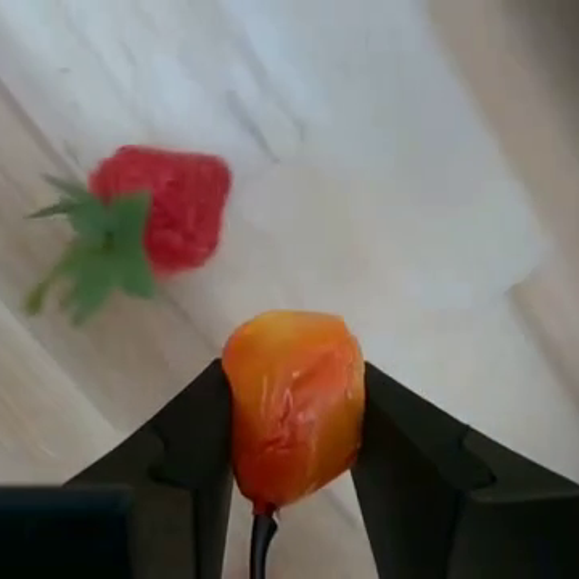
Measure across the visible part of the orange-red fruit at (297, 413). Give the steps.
Real size ~ 3.2 cm
Edge pixels: (287, 311), (305, 494)
Apparent size = sqrt((305 - 287)**2 + (494 - 311)**2) = 184 px
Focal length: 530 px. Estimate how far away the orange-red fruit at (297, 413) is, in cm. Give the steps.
Distance = focal length * real size / apparent size = 530 * 3.2 / 184 = 9.2 cm
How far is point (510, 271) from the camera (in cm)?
15.4
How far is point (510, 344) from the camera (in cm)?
15.8
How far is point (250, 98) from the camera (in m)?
0.134
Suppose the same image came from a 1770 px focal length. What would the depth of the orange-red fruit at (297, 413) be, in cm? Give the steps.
Distance = focal length * real size / apparent size = 1770 * 3.2 / 184 = 30.8 cm
